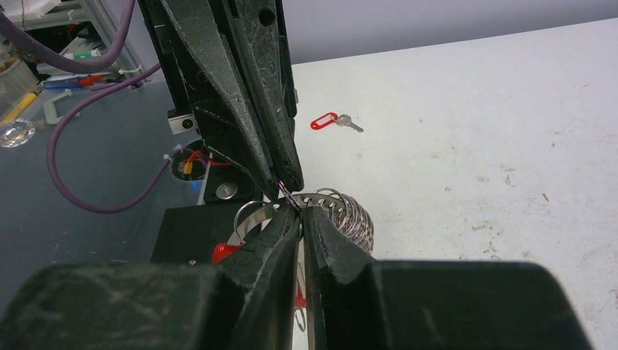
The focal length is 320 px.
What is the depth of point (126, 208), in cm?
44.3
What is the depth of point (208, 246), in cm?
38.9
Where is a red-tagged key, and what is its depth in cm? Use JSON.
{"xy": [327, 119], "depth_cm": 52.3}
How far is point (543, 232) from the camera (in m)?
0.345
